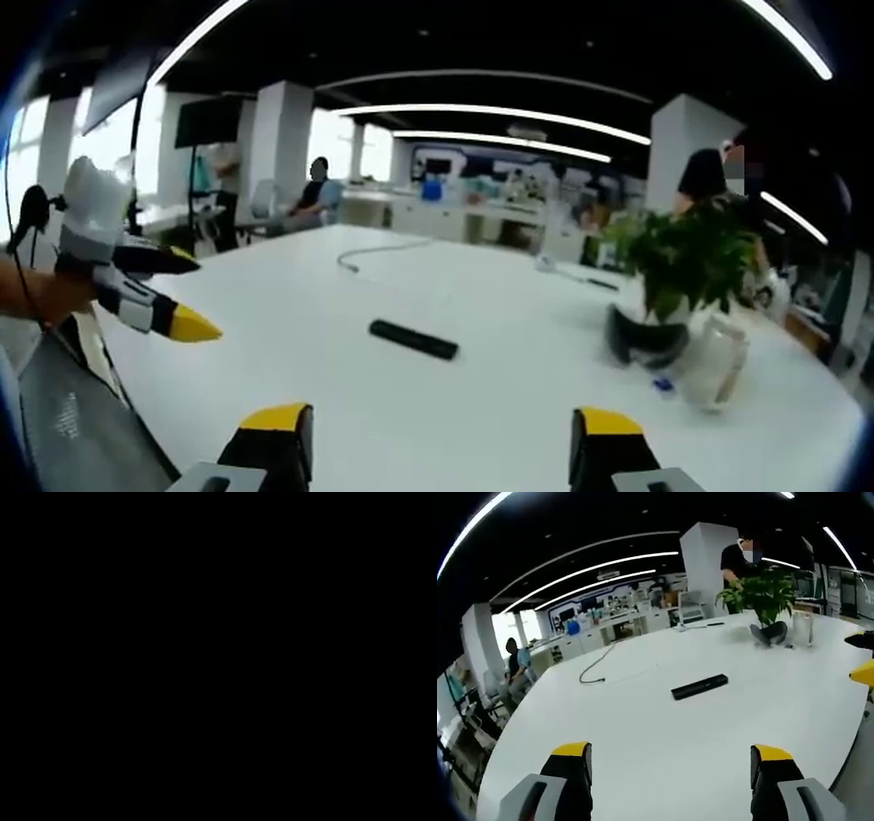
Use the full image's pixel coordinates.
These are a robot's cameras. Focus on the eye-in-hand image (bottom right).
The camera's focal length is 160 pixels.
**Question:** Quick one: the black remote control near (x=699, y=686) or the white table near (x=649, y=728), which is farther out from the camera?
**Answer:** black remote control

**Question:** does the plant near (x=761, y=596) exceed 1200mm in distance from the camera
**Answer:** No.

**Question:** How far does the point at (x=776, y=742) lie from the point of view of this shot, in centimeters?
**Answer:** 19

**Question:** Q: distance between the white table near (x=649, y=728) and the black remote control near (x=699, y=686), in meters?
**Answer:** 0.17

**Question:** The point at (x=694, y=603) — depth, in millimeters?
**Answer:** 2820

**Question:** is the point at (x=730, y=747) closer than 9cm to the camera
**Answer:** No.

